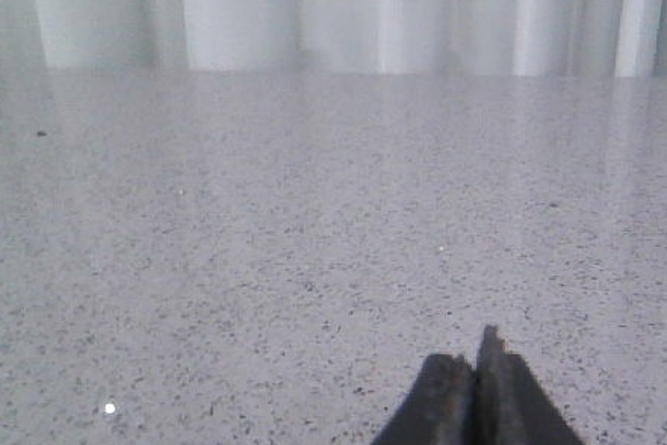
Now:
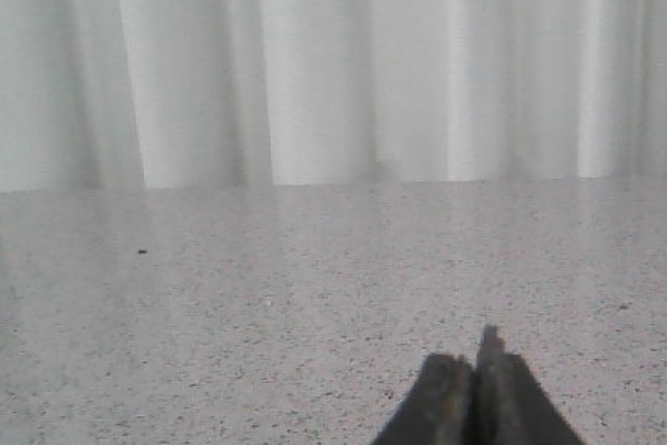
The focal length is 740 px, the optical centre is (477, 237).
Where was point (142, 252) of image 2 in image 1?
[42, 134]
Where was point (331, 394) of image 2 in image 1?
[247, 285]
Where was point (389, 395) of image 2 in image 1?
[309, 288]
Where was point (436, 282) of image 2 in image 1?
[362, 175]
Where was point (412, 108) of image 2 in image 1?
out of view
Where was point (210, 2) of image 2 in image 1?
out of view
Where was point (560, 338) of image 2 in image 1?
[488, 234]
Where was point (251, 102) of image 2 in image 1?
out of view
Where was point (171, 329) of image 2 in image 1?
[72, 215]
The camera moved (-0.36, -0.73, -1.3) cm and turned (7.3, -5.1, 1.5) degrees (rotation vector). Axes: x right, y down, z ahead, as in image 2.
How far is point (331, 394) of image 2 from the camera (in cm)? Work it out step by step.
Match in image 1: (247, 285)
Lens distortion: small
With the camera's turn undone = (247, 285) rotated by (-7.3, 5.1, -1.5) degrees = (317, 384)
Disparity in x = 317 - 331 = -14 px
Pixels from centre = 317 - 477 = -160 px
Depth = (focal length · move right - pixels from centre · move ahead) / disparity = (740 · (-0.36) - (-160) · (-1.3)) / (-14) = (-266.4 - 208) / (-14) = -474.4 / (-14) = 33.9 cm
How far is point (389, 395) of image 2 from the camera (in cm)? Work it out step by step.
Match in image 1: (309, 288)
Lens distortion: small
With the camera's turn undone = (309, 288) rotated by (-7.3, 5.1, -1.5) degrees = (377, 386)
Disparity in x = 377 - 389 = -12 px
Pixels from centre = 377 - 477 = -100 px
Depth = (focal length · move right - pixels from centre · move ahead) / disparity = (740 · (-0.36) - (-100) · (-1.3)) / (-12) = (-266.4 - 130) / (-12) = -396.4 / (-12) = 33.0 cm
